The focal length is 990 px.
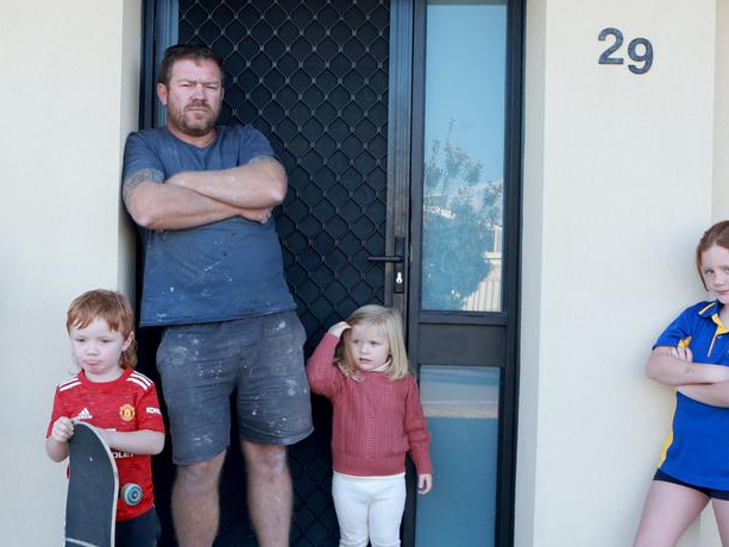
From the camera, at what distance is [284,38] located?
3.90m

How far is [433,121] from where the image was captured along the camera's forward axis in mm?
3923

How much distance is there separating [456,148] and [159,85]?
1.18 meters

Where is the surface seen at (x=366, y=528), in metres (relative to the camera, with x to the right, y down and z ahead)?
(0.01, 0.94, 3.71)

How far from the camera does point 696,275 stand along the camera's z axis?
351 centimetres

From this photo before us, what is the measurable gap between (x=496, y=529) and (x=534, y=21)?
1956 mm

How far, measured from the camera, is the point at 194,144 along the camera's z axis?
3.58 metres

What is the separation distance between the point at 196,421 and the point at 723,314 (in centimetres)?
183

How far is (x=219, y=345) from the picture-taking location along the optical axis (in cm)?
350

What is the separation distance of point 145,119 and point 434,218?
1.20m

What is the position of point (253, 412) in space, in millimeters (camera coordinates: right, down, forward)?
(-404, 501, 3609)

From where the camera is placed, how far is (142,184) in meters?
3.37

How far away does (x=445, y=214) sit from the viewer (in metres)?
3.94

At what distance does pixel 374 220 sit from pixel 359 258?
0.16m

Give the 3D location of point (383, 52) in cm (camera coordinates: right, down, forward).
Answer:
(7, -88, 391)

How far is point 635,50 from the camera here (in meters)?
3.47

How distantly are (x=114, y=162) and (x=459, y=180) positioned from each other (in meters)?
1.35

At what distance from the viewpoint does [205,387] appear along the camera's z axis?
350cm
